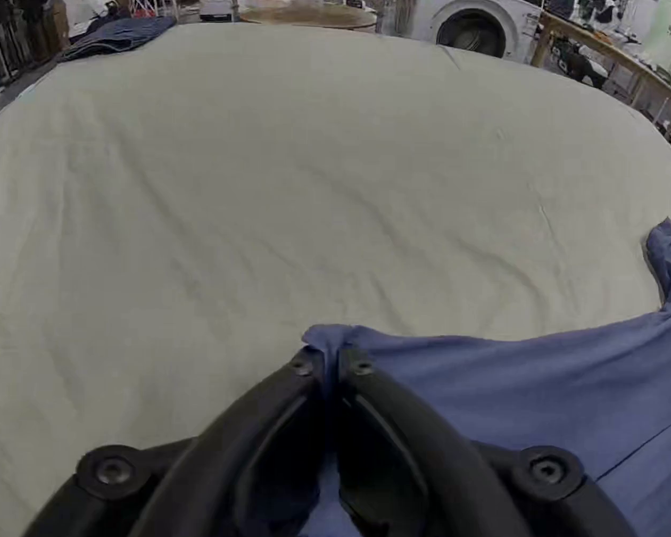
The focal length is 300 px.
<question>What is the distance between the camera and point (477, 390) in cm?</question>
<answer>roughly 16.4 centimeters</answer>
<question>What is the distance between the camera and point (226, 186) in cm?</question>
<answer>roughly 26.5 centimeters</answer>
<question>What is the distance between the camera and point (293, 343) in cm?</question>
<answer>roughly 20.1 centimeters</answer>
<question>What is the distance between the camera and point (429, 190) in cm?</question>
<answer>roughly 29.6 centimeters</answer>
